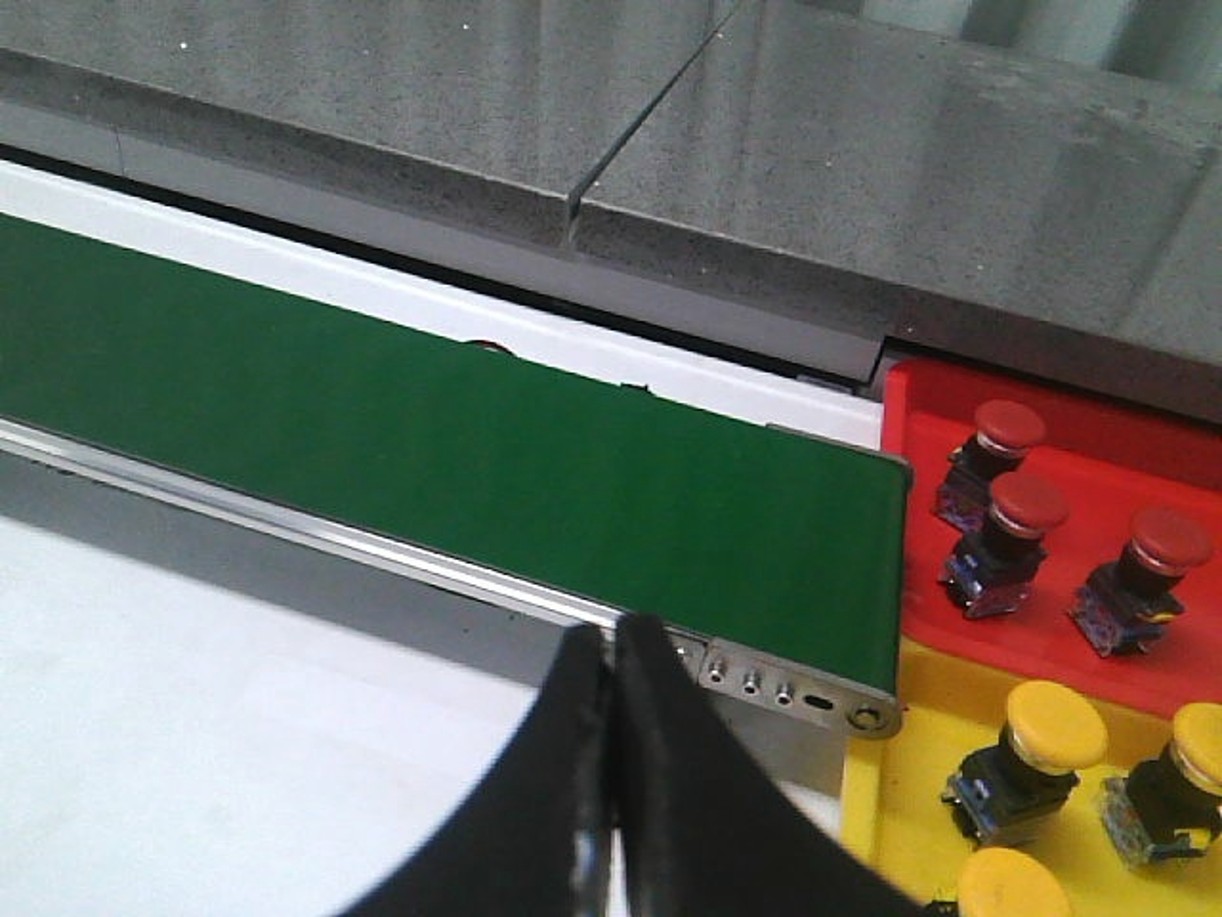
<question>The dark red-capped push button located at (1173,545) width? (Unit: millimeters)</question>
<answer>36</answer>
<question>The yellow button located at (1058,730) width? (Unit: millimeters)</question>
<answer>35</answer>
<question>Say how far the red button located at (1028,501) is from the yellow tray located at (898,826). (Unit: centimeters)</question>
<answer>16.8</answer>
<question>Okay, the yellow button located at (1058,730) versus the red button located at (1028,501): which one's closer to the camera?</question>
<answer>yellow button</answer>
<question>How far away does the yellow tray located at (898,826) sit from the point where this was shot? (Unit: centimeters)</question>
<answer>40.6</answer>
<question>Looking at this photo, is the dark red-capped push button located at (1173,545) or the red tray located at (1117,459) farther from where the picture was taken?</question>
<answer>red tray</answer>
